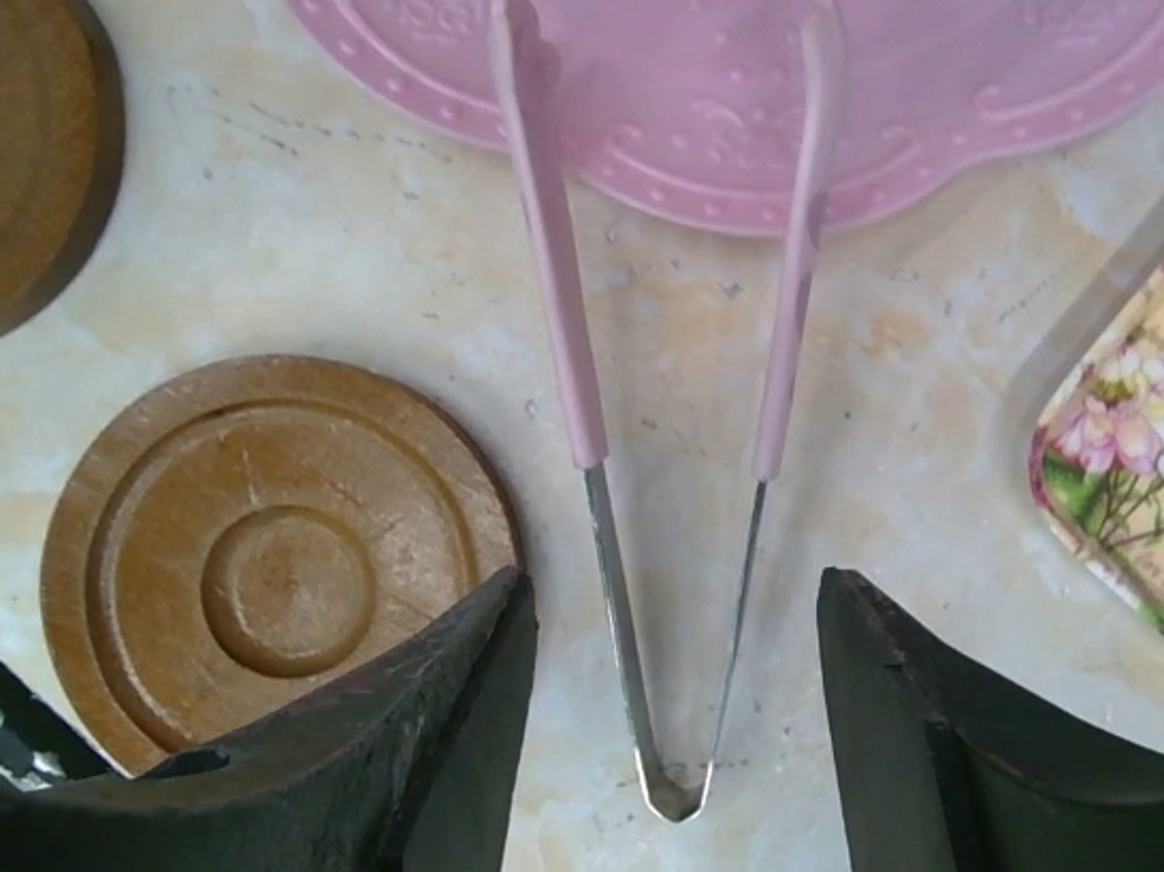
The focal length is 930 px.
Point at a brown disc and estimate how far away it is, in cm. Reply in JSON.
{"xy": [282, 517], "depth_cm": 21.5}
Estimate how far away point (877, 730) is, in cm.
10.7
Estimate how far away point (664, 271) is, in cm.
22.3
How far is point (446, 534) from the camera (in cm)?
21.4
